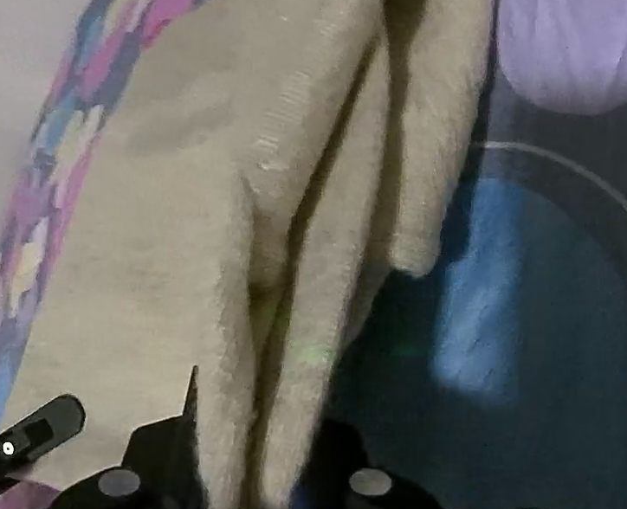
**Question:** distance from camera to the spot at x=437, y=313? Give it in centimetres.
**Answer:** 13.2 centimetres

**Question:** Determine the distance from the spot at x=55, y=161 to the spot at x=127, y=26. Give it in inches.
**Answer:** 8.3 inches

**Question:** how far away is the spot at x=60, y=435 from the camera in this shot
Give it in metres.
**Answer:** 0.193 metres

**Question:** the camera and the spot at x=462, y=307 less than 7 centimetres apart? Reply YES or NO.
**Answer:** NO

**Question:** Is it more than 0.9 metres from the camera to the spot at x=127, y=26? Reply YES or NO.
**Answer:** NO

